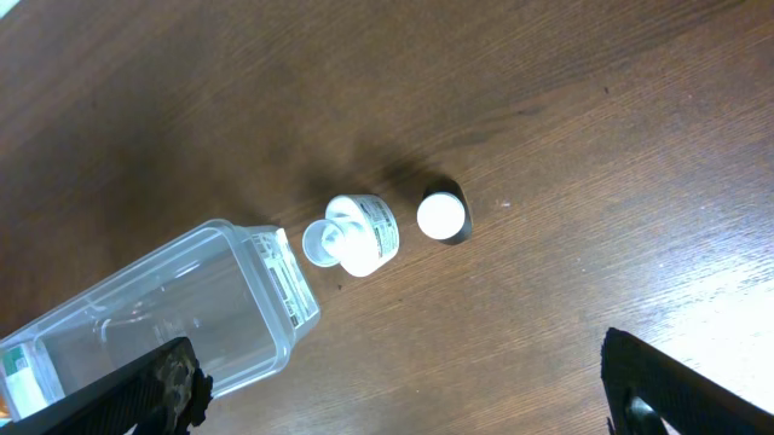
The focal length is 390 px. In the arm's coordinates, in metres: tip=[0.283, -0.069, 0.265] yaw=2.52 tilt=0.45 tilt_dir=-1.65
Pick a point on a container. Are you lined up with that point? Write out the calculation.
Container: at (215, 289)
Where the gripper would land: (455, 243)
Gap right in the picture ≈ -0.258 m
Gap up in the picture ≈ -0.063 m
Picture right, in the arm's axes = (cos(yaw), sin(yaw)) = (cos(2.52), sin(2.52)) = (-0.813, 0.582)
Picture up, in the arm's axes = (-sin(yaw), cos(yaw)) = (-0.582, -0.813)
Move = gap right · picture right + gap up · picture up = -0.258 · (-0.813, 0.582) + (-0.063) · (-0.582, -0.813) = (0.246, -0.099) m
Target = tip + move = (0.283, -0.069) + (0.246, -0.099) = (0.529, -0.168) m
Distance to move = √(0.246² + (-0.099)²) = 0.265 m
Lined up (within 0.02 m)? 0.265 ≥ 0.02, so no
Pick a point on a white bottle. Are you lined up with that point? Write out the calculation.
White bottle: at (353, 239)
Where the gripper would land: (455, 243)
Gap right in the picture ≈ -0.064 m
Gap up in the picture ≈ 0.010 m
Picture right, in the arm's axes = (cos(yaw), sin(yaw)) = (cos(2.52), sin(2.52)) = (-0.813, 0.582)
Picture up, in the arm's axes = (-sin(yaw), cos(yaw)) = (-0.582, -0.813)
Move = gap right · picture right + gap up · picture up = -0.064 · (-0.813, 0.582) + 0.010 · (-0.582, -0.813) = (0.046, -0.045) m
Target = tip + move = (0.283, -0.069) + (0.046, -0.045) = (0.329, -0.114) m
Distance to move = √(0.046² + (-0.045)²) = 0.064 m
Lined up (within 0.02 m)? 0.064 ≥ 0.02, so no
